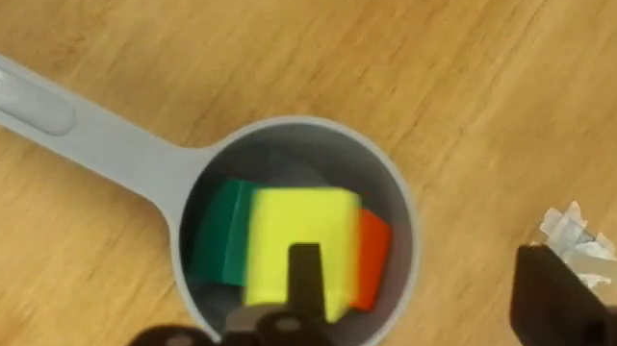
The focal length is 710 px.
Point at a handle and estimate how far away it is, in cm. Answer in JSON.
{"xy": [96, 136], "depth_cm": 21.7}
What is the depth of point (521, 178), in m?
0.326
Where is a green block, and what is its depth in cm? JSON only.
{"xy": [219, 234], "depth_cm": 25.2}
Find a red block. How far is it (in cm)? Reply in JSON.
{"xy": [372, 260], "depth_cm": 25.4}
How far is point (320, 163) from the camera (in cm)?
27.8
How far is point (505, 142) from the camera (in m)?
0.324
